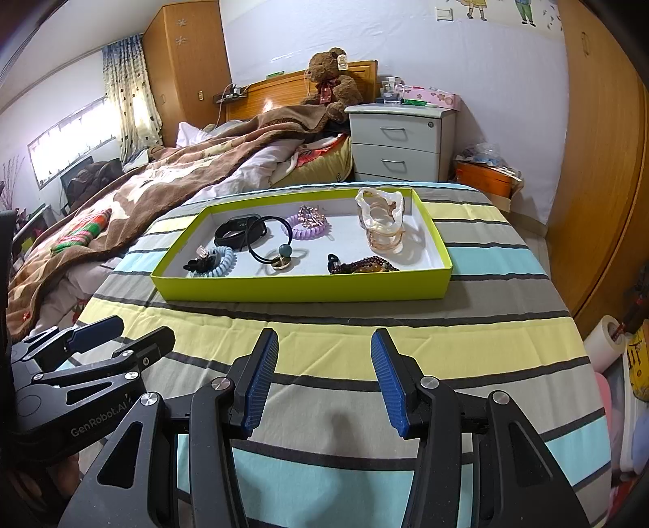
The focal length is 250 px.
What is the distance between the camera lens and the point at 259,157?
73.8 cm

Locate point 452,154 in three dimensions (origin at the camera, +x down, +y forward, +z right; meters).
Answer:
(-0.571, 0.985, 0.624)

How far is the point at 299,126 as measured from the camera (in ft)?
3.083

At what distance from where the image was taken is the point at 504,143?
87.3 cm

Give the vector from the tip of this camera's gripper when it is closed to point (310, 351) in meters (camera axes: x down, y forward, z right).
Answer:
(0.018, 0.041, -0.010)

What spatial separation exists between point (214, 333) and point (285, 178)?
740mm

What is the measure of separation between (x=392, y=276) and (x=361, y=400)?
0.288 feet

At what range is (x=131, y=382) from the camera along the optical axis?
7.8cm

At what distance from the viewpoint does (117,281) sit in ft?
0.875

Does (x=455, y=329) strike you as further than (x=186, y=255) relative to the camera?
No

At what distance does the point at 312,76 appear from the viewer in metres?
0.936

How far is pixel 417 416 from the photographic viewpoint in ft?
0.216

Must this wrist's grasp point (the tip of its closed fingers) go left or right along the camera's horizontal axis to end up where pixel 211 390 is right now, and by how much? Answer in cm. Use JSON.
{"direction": "left", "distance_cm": 3.9}

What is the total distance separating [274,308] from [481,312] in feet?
0.562

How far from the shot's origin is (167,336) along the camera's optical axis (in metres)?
0.140

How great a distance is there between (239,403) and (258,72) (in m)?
2.210

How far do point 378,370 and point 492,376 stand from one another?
0.319 feet

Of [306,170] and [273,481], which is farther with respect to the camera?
[306,170]

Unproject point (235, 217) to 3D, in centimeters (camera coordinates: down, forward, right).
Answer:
(-7.1, 29.9, -11.0)

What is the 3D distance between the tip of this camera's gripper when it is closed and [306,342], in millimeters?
50

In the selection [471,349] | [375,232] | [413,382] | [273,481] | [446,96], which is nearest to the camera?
[413,382]

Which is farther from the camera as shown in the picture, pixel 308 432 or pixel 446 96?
pixel 446 96

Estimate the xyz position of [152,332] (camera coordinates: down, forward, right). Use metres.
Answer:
(0.037, 0.127, -0.106)

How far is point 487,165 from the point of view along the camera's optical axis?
90.0 centimetres

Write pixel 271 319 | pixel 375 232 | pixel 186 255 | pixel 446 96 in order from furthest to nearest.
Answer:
pixel 446 96 → pixel 186 255 → pixel 375 232 → pixel 271 319

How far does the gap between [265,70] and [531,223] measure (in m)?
2.102

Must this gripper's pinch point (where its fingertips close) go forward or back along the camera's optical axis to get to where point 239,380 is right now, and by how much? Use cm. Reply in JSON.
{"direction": "back", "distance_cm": 5.0}
